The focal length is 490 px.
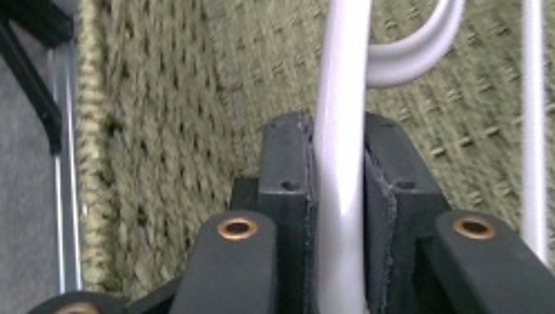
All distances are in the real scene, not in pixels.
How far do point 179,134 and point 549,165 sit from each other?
0.146 m

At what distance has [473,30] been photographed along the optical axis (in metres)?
0.225

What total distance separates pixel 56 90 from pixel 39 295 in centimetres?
48.8

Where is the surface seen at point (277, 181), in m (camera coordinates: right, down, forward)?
(0.000, 0.004, 0.081)

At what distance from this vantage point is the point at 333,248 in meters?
0.086

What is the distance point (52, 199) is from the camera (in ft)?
3.526

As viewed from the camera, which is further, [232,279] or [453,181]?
[453,181]

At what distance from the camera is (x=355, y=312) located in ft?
0.276

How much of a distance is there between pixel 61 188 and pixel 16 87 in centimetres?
35.2

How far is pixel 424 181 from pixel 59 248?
107.4 centimetres

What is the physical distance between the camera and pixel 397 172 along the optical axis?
83 mm

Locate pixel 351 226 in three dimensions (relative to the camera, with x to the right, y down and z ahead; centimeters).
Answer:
(1.3, 1.2, 8.7)

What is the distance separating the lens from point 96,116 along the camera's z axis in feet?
0.411

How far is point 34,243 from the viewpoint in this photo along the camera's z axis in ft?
3.442

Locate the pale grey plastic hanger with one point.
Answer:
(344, 125)

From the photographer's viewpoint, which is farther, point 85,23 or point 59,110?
point 59,110

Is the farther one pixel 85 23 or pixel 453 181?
pixel 453 181

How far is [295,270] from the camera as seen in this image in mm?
80
